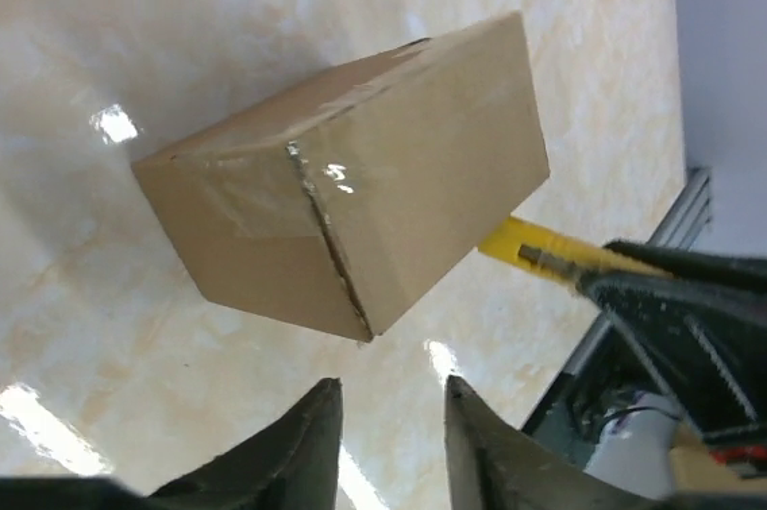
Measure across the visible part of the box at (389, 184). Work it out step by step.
Actual size ≈ 14.6 cm
Edge pixels: (194, 279), (537, 113)
Apparent size = √((537 − 194)² + (279 − 113)²) = 381 px
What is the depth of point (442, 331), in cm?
34.2
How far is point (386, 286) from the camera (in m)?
0.154
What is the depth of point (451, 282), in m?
0.341
